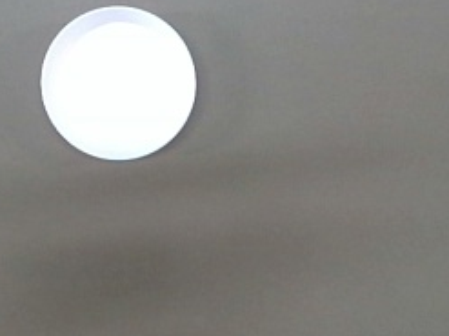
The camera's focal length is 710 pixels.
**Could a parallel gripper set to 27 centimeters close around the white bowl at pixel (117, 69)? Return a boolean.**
true

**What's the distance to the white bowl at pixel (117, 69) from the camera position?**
585 millimeters

